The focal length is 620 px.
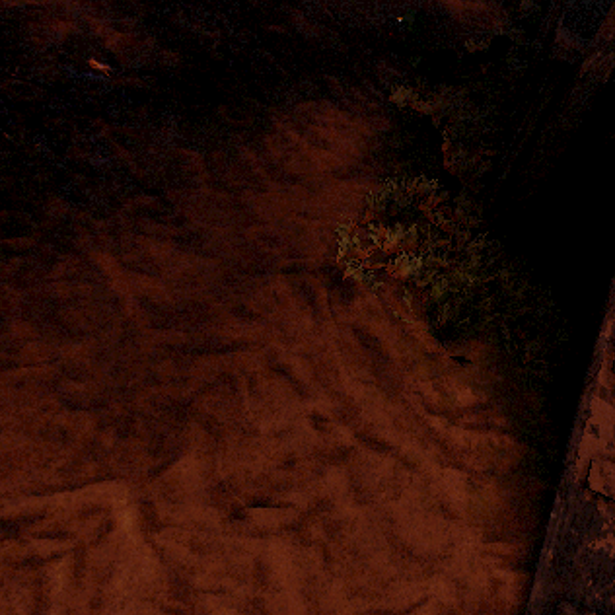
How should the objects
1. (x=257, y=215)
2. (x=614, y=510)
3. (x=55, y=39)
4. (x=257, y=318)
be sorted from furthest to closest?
(x=55, y=39)
(x=257, y=215)
(x=257, y=318)
(x=614, y=510)

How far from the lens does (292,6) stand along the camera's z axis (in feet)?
15.5

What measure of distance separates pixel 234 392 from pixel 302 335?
0.39m

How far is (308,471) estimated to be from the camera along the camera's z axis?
2098 mm

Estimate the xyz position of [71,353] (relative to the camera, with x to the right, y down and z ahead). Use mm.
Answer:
(-760, 151, 2194)

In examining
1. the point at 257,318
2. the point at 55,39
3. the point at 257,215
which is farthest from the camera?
the point at 55,39

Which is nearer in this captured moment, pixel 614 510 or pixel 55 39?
pixel 614 510

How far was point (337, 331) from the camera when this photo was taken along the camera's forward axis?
8.36 feet

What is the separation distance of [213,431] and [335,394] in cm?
48

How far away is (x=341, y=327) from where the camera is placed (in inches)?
101

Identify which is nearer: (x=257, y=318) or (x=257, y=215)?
(x=257, y=318)

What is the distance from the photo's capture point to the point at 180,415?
7.03ft

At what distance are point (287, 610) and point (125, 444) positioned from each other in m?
0.70

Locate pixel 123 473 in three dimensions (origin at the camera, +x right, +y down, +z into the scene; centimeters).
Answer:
(-53, 49, 195)

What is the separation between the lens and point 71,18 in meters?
3.74

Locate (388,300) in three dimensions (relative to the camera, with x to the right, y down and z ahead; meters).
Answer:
(0.37, -0.03, 2.75)

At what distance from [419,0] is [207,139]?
345 cm

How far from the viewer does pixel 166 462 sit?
6.63ft

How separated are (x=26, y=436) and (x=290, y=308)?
1.04 metres

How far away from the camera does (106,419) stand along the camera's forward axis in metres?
2.07

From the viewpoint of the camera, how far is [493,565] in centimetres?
198

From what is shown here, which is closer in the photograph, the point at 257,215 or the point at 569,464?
the point at 569,464

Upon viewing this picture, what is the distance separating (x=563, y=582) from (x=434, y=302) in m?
1.31
